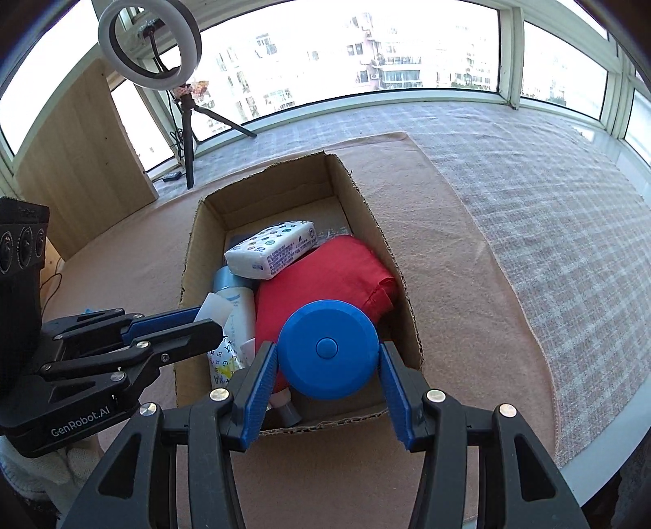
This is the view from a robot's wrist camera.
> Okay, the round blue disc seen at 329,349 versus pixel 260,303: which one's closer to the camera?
The round blue disc seen at 329,349, by the look of it.
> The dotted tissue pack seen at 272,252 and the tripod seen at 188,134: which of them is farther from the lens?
The tripod is the farther one.
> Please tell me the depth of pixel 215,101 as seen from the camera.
Its depth is about 444 millimetres.
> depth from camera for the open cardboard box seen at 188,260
Looks like 217 millimetres.
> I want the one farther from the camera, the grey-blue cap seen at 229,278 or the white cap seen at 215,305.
The grey-blue cap sits farther back.
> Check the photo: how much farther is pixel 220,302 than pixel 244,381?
Around 60 millimetres deeper.
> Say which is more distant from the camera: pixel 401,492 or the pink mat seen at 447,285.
The pink mat seen at 447,285 is further away.
